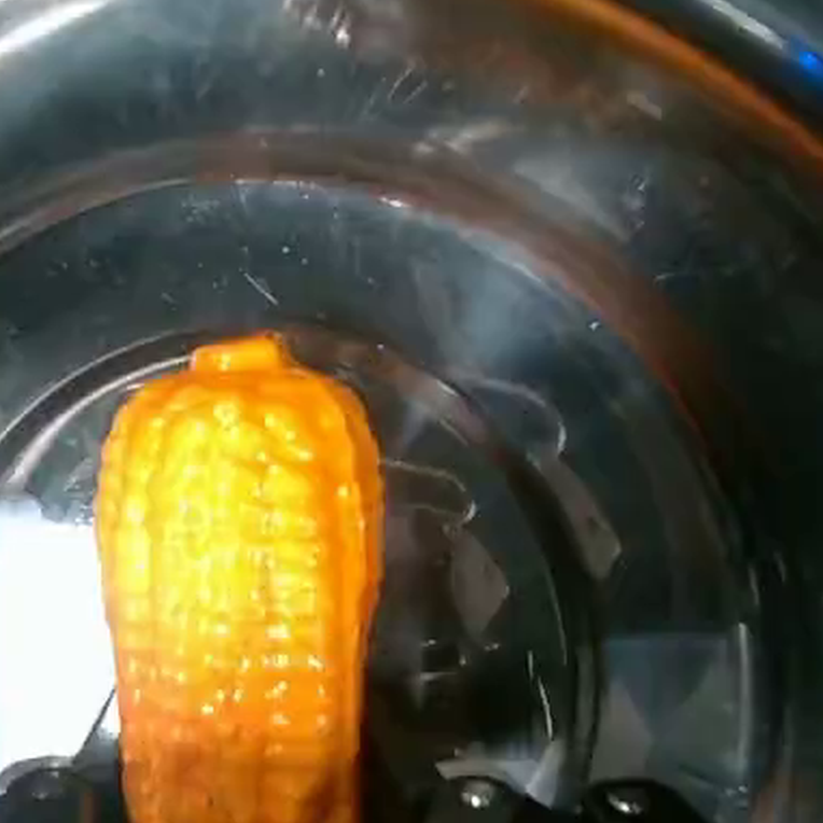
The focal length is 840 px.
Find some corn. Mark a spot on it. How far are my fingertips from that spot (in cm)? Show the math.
Where the fingertips would meet: pixel (256, 709), depth ≈ 15.6 cm
Corn: pixel (240, 483), depth ≈ 11.4 cm
Forward = object depth − fingertip depth = 11.4 − 15.6 = -4.2 cm
Right of the fingertips ≈ 0.0 cm
Down from the fingertips ≈ -4.6 cm
Straight-line distance = √(forward² + right² + down²) = √((-4.2)² + 0.0² + (-4.6)²) = 6.2 cm
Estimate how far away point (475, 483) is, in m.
0.165
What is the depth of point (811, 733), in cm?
14.7
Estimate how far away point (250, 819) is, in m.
0.115
